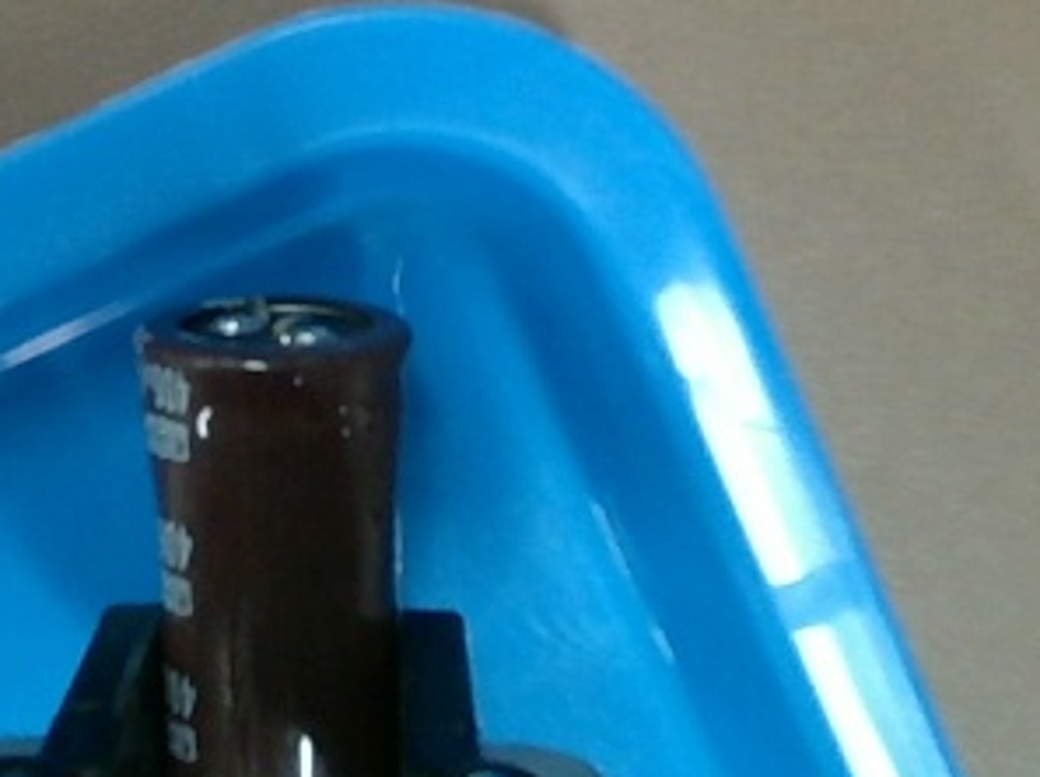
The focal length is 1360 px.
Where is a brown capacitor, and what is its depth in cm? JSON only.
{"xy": [271, 393], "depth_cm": 13.7}
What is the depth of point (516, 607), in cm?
17.6
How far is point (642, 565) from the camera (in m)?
0.174
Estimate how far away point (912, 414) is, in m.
0.176
